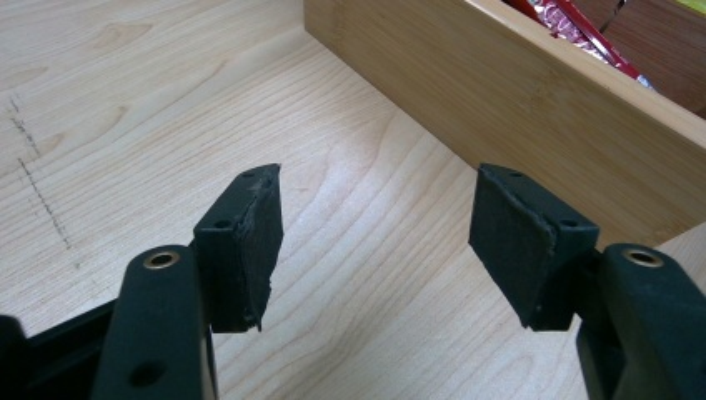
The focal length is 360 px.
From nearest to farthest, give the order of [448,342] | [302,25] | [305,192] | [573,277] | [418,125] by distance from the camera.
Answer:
[573,277] < [448,342] < [305,192] < [418,125] < [302,25]

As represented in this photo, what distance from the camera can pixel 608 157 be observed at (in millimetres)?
135

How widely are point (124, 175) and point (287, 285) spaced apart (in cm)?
10.0

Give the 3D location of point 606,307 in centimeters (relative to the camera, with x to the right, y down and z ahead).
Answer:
(4.7, 2.0, 6.6)

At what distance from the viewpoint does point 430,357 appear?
14.3 cm

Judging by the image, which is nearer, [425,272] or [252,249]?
[252,249]

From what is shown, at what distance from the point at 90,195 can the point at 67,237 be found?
0.072ft

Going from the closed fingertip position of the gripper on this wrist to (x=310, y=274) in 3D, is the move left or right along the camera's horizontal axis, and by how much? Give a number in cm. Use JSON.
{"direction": "left", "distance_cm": 2.8}

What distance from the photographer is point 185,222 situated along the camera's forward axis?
16.6cm

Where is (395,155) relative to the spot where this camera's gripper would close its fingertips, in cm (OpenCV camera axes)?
(1.3, -2.6, 8.4)

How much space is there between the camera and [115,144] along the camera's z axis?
0.19m

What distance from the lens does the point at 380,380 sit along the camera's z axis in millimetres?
138

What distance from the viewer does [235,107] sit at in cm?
20.5

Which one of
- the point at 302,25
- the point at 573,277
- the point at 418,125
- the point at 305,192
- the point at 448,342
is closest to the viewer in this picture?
the point at 573,277

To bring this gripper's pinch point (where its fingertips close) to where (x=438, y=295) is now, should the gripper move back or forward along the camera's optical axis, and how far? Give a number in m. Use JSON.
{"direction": "forward", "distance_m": 0.045}

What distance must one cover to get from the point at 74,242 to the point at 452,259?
16.8 cm

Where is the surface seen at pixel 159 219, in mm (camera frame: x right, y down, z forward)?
(-89, 9, 166)

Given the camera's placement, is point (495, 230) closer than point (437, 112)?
Yes

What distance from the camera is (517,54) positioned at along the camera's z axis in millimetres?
141

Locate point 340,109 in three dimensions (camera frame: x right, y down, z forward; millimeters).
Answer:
(-7, -53, 210)

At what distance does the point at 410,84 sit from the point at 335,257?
4.05 inches

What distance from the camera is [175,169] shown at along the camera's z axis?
180mm

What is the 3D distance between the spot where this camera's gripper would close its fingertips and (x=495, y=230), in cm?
3.3

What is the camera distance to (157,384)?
47 millimetres

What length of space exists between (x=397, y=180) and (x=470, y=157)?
0.04m

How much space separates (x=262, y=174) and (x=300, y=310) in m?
0.07

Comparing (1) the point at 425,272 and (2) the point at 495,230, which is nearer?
(2) the point at 495,230
